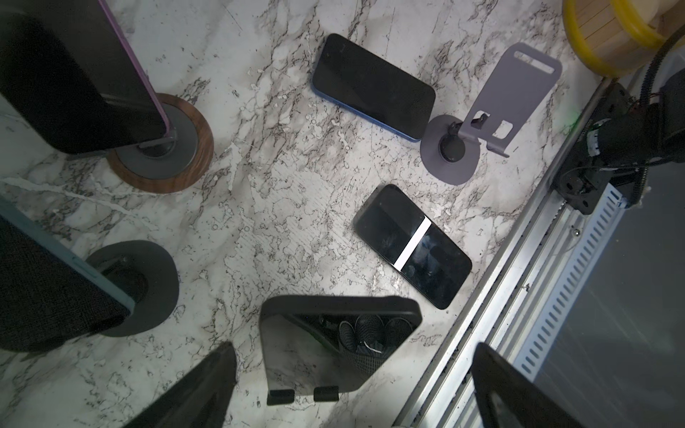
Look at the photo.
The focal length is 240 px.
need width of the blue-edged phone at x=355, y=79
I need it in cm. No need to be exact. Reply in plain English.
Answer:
Approximately 7 cm.
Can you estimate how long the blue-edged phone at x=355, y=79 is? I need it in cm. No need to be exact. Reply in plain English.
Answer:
I'd put the blue-edged phone at x=355, y=79 at 14 cm.
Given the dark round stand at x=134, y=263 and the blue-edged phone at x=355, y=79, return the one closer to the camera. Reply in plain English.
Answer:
The dark round stand is nearer the lens.
